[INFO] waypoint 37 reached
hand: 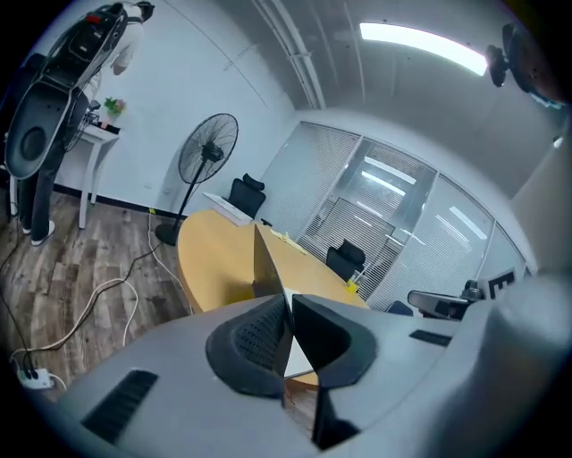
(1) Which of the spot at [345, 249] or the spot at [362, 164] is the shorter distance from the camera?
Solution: The spot at [345, 249] is in front.
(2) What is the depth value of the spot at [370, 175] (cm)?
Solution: The spot at [370, 175] sits about 143 cm away.
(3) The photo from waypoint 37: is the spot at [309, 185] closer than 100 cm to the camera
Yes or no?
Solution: no
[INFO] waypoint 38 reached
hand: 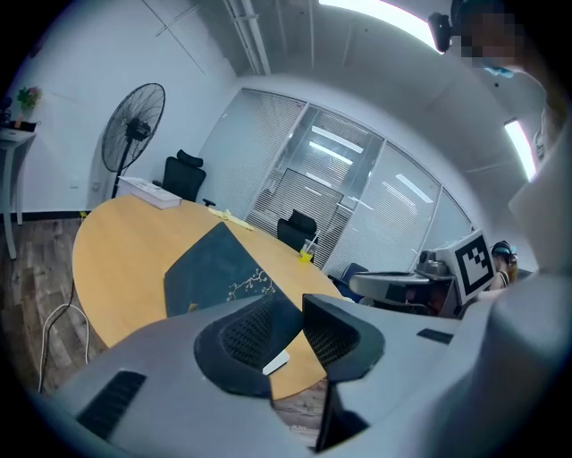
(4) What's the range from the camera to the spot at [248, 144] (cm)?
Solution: Roughly 148 cm from the viewpoint.
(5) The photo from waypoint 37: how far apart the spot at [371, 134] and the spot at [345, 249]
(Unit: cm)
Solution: Close to 160 cm.
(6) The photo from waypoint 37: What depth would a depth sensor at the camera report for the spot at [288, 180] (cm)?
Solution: Looks like 185 cm.
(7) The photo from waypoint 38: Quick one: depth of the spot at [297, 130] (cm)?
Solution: 144 cm or so.
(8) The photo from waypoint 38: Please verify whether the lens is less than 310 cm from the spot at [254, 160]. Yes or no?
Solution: yes
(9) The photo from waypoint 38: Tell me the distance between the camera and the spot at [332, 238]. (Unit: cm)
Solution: Roughly 148 cm.
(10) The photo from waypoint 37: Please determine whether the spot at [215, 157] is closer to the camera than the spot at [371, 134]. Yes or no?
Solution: yes
